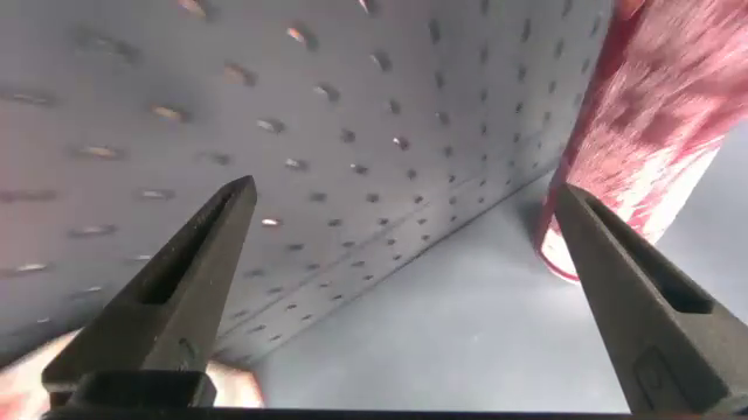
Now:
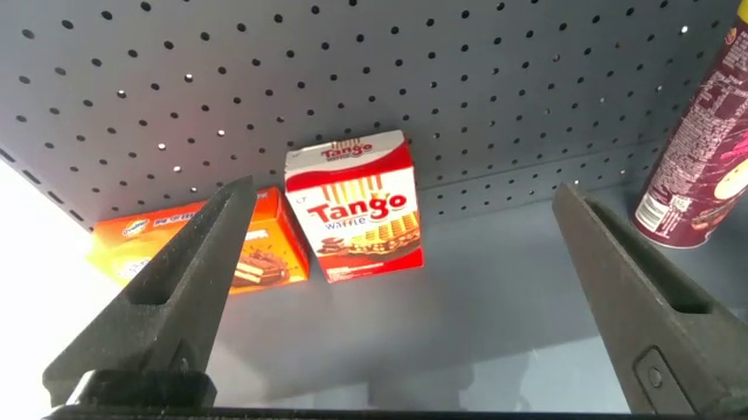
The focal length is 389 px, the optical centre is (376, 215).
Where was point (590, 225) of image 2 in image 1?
on the gripper
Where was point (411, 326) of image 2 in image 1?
out of view
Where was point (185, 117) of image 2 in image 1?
out of view
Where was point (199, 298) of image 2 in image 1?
on the gripper
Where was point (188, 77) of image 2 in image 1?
out of view
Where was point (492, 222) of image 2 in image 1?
[357, 316]
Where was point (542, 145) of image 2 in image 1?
[381, 206]
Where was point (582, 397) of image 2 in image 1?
out of view
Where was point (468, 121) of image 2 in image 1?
hidden
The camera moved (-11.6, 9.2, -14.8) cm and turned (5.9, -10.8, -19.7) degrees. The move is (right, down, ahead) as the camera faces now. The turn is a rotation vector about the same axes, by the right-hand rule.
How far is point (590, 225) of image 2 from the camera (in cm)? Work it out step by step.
Match in image 1: it moves with the camera, so can't triangulate
Depth ≈ 10.2 cm
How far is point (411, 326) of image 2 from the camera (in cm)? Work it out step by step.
Match in image 1: out of view, so can't triangulate
Depth ≈ 34.7 cm
